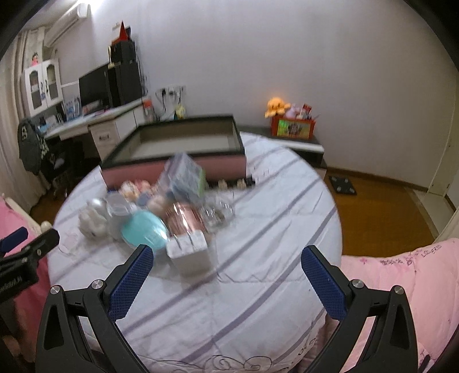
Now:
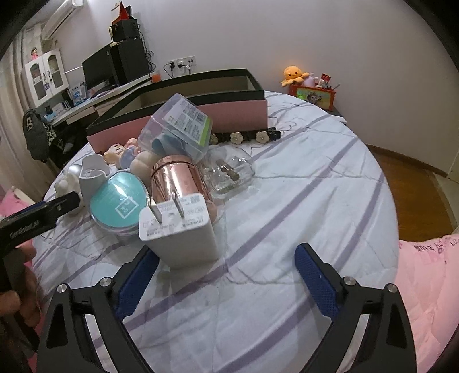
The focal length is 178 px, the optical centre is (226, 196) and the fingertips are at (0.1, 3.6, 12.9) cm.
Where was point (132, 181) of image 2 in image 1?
[153, 218]
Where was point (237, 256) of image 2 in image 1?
[224, 267]
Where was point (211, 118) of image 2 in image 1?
[204, 169]
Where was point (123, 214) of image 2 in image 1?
[150, 240]
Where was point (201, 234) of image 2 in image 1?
[202, 254]
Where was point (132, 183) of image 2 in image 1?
[153, 219]
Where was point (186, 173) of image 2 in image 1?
[191, 215]
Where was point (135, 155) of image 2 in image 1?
[150, 197]
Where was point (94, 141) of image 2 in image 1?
[108, 177]
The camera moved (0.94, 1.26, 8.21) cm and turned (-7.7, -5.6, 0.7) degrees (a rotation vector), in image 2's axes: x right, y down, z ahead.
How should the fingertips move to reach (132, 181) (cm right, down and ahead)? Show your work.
Match in image 1: (153, 218)
Lens distortion: too large to triangulate
Estimated depth ≈ 13.5 cm
Right of the camera ≈ -7.9 cm
Down from the camera ≈ -1.3 cm
From the fingertips = (right, down, depth) - fingertips = (-7.9, -1.3, 13.5) - (0.1, 3.6, 12.9) = (-8.0, -4.9, 0.6) cm
Between the fingers? no
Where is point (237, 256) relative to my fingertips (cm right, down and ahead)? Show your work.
Match in image 1: (224, 267)
Lens distortion: too large to triangulate
Estimated depth ≈ 11.4 cm
Right of the camera ≈ 0.8 cm
Down from the camera ≈ 4.0 cm
From the fingertips = (right, down, depth) - fingertips = (0.8, 4.0, 11.4) - (0.1, 3.6, 12.9) = (0.7, 0.4, -1.5) cm
Between the fingers? yes
